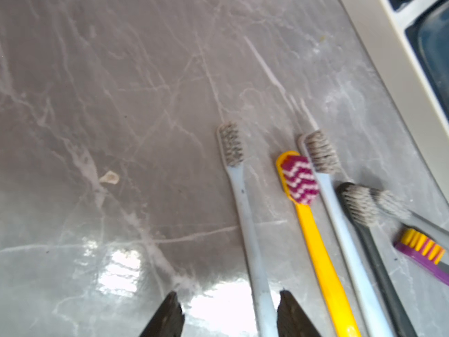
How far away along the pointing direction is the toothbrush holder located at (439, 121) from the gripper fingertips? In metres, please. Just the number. 0.05
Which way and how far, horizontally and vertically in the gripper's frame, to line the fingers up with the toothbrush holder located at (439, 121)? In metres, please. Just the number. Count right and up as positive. [0.11, 0.06]
